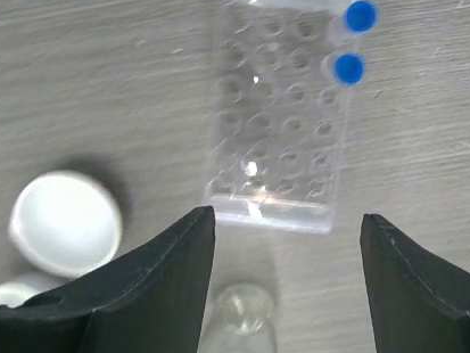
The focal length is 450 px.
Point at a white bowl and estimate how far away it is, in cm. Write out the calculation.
Position in the image: (66, 222)
Endpoints: (15, 203), (118, 244)
Size in the image = √((118 − 15)² + (244 − 203)²) = 111 px
True size ≈ 6.5 cm
Distance from the camera = focal length × true size / size in the image = 450 × 6.5 / 111 = 26.4 cm
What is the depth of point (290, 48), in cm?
26.8
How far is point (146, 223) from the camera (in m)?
0.292
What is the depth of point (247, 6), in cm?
26.2
